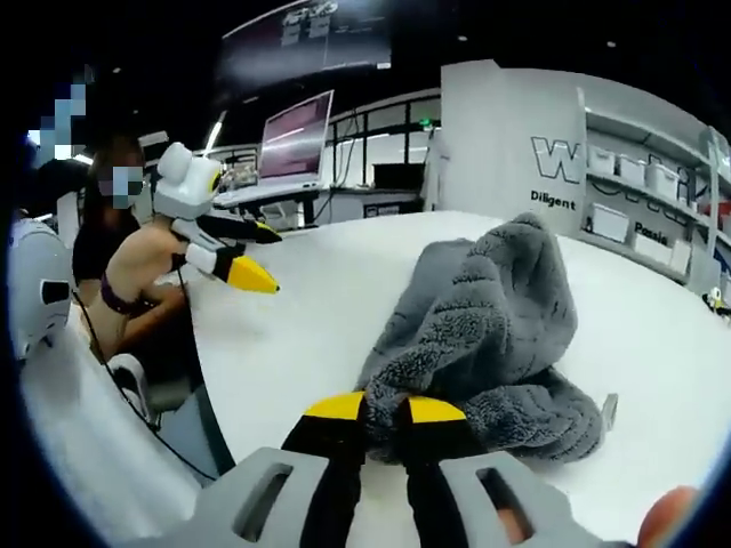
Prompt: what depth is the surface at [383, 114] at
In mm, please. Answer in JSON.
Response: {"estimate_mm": 3570}

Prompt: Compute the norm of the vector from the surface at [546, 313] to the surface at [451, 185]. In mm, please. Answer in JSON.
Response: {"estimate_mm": 2886}

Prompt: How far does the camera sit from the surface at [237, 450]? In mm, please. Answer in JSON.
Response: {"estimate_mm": 101}

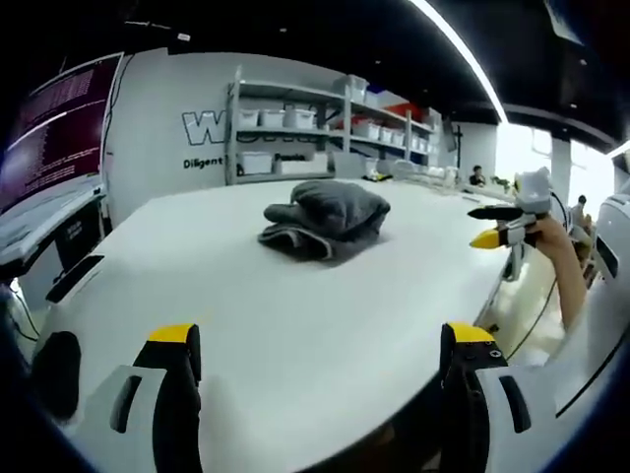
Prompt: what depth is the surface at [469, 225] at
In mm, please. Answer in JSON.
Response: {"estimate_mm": 487}

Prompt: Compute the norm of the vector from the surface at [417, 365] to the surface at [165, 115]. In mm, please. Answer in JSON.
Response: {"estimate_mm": 2980}

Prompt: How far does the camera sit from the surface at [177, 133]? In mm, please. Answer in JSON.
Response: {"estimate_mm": 1911}

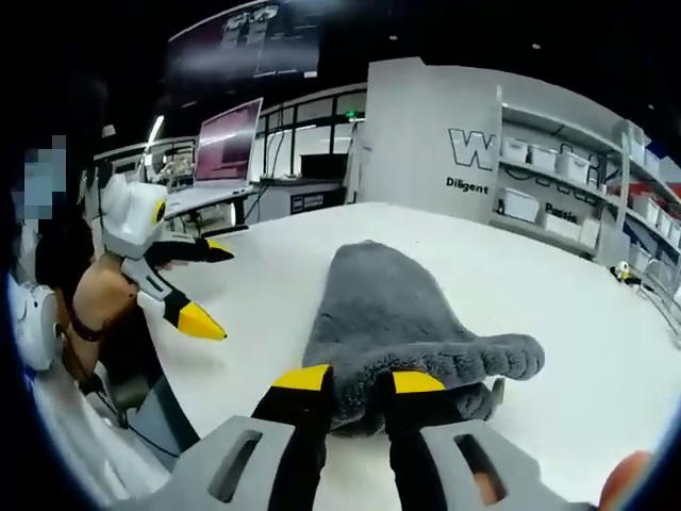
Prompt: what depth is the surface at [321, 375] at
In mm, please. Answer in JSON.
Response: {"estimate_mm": 93}

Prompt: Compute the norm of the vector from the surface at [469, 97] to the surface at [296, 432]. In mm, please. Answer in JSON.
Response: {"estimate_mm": 3099}

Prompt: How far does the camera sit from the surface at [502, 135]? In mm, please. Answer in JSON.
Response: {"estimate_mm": 1810}

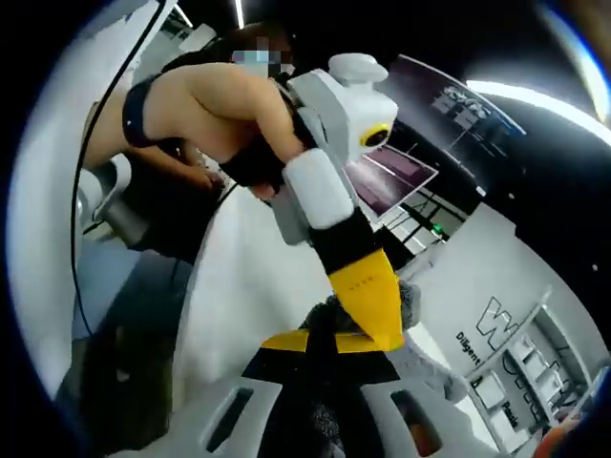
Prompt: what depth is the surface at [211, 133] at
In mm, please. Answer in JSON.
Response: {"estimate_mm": 105}

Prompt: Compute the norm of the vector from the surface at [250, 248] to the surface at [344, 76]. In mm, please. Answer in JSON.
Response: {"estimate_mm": 197}

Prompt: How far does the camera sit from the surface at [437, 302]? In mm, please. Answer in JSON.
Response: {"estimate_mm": 2262}

